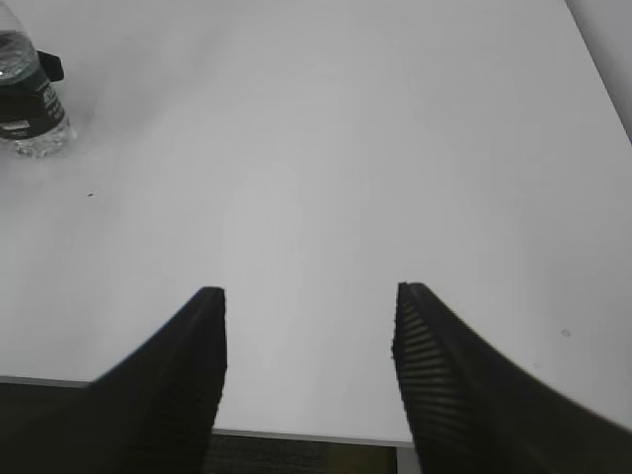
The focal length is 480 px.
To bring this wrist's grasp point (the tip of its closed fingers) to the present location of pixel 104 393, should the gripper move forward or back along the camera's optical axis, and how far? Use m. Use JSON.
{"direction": "back", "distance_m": 0.047}

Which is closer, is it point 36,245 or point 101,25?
point 36,245

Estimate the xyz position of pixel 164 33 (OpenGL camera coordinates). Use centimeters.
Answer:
(-18.4, 22.1, -58.2)

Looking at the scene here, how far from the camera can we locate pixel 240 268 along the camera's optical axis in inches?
15.61

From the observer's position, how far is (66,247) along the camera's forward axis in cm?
40.2

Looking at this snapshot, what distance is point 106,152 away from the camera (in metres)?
0.466

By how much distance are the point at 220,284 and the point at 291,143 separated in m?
0.167

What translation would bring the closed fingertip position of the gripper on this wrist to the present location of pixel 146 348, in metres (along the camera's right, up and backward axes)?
(-0.030, 0.002, 0.033)

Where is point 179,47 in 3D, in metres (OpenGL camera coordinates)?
(-0.161, 0.198, -0.566)

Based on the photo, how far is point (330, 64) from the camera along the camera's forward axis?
557 millimetres

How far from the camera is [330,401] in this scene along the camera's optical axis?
336 mm

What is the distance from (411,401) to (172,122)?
1.453ft

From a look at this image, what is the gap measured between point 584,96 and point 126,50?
1.687 feet

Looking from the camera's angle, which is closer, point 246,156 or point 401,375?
point 401,375

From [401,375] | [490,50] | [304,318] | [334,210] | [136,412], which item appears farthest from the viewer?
[490,50]

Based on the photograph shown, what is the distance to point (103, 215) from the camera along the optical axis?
42.2 centimetres

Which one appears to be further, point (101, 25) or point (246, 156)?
point (101, 25)

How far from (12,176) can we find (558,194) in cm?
50.0

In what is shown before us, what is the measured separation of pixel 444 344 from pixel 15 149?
0.461 m

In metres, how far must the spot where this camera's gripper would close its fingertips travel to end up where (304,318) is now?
0.256

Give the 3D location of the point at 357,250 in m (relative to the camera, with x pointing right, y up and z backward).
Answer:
(0.033, -0.027, -0.409)

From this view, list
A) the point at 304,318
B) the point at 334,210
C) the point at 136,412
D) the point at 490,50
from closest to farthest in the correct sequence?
the point at 136,412 → the point at 304,318 → the point at 334,210 → the point at 490,50

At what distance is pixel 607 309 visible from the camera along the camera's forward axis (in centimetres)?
38.4

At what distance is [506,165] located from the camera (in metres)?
0.472

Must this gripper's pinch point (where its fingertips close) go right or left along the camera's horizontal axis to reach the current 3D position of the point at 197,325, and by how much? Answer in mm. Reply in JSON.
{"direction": "left", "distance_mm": 23}

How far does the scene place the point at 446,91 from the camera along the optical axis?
0.534 m

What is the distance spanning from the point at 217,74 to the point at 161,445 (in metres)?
0.514
